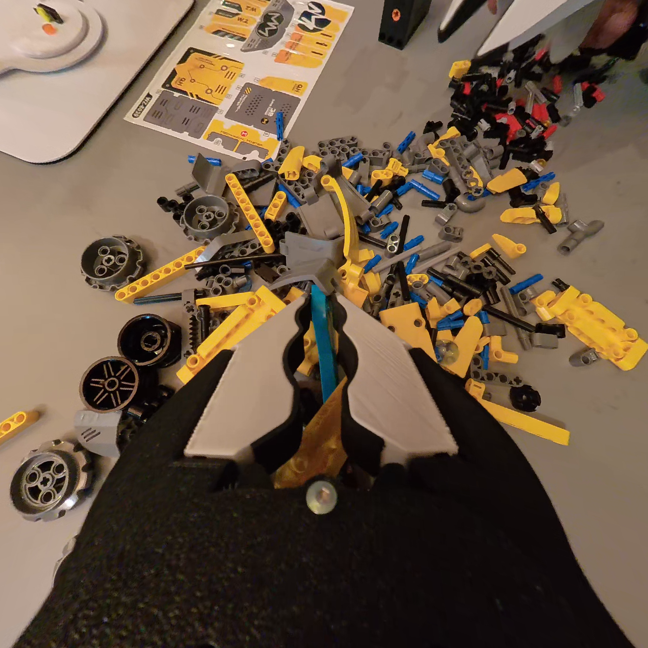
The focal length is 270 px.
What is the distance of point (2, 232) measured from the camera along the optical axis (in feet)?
0.637

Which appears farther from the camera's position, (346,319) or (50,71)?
(50,71)

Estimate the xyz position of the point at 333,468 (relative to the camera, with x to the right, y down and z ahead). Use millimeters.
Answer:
(4, 62, 117)

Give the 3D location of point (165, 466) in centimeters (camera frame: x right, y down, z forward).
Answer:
(-3.5, 3.2, 6.1)

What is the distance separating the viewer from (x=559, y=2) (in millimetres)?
128

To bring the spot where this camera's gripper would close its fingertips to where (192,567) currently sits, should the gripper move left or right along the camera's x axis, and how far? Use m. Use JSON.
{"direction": "left", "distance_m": 0.021}

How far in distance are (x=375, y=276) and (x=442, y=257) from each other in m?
0.048

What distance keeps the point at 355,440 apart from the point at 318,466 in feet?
0.170

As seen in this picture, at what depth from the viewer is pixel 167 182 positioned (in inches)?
8.11

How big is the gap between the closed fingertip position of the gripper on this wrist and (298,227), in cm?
6.4

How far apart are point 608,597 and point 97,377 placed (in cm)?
29.7

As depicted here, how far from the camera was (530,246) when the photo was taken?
194 mm

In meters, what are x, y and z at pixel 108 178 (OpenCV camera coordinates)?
(-0.163, -0.110, 0.206)

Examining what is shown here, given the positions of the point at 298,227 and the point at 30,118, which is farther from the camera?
the point at 30,118

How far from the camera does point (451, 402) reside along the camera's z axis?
7.6 centimetres

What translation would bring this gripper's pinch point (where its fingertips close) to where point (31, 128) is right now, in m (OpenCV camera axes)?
(-0.229, -0.139, 0.060)

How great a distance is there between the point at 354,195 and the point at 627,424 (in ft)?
0.732

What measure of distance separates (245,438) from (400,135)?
24.8cm

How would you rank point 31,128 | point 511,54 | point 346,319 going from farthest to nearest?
point 511,54 → point 31,128 → point 346,319

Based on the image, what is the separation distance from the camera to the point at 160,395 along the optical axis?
0.532 feet

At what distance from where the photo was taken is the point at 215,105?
22.4cm

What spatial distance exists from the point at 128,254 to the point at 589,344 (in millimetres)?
300

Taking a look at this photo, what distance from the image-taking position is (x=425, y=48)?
9.49 inches

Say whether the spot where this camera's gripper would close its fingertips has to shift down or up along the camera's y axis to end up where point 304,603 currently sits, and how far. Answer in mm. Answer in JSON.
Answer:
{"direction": "down", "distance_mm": 55}

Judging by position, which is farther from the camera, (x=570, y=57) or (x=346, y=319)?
(x=570, y=57)

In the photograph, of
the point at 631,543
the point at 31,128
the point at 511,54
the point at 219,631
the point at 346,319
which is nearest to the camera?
the point at 219,631

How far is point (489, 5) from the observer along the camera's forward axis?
0.633 feet
